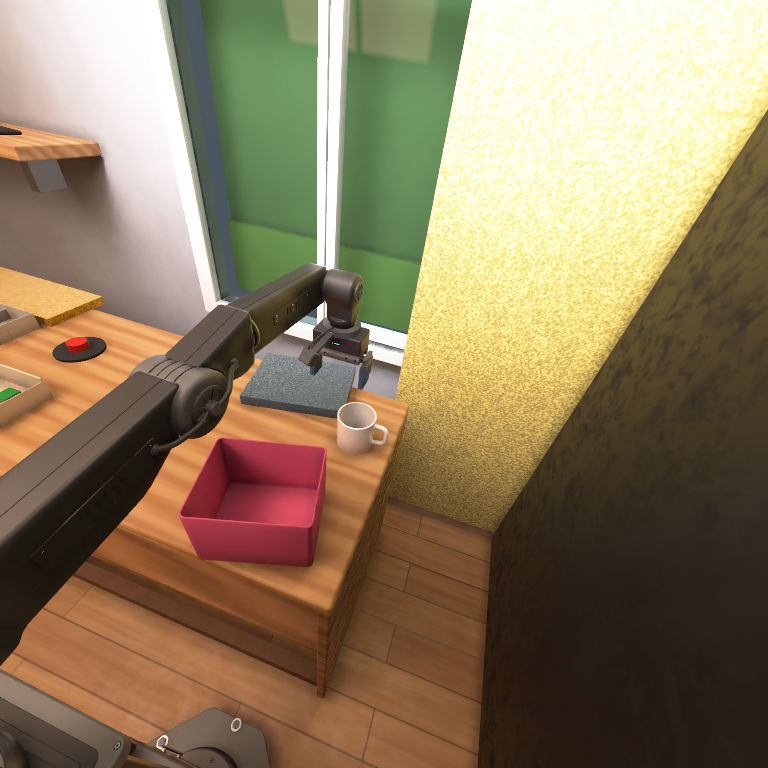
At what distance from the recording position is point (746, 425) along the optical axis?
1.445 ft

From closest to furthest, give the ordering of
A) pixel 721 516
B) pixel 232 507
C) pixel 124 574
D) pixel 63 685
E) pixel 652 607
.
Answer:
pixel 721 516
pixel 652 607
pixel 232 507
pixel 63 685
pixel 124 574

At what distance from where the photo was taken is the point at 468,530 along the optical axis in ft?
4.875

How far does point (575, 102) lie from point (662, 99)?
14.0cm

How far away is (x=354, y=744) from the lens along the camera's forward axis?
37.46 inches

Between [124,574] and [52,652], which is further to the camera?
[124,574]

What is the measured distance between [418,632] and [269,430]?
0.894 meters

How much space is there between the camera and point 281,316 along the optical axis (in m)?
0.488

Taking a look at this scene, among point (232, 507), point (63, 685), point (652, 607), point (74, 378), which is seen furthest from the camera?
point (63, 685)

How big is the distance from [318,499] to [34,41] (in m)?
1.670

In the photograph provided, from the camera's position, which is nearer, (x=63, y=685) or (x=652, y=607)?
(x=652, y=607)

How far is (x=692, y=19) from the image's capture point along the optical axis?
54.8 cm

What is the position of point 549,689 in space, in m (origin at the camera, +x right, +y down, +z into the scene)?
(0.337, 0.622, 0.705)

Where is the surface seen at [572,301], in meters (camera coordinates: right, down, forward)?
(0.458, -0.201, 0.842)

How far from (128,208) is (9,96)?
479 mm

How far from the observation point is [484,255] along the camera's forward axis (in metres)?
0.841

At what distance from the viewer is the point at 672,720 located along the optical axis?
0.423m

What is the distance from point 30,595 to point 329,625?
0.484 meters

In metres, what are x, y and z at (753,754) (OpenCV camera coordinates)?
(0.354, 0.355, 0.332)

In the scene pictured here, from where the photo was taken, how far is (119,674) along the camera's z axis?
1001 mm

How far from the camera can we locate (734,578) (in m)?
0.399

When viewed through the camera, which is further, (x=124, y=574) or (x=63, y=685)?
(x=124, y=574)

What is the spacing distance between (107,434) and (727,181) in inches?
38.91
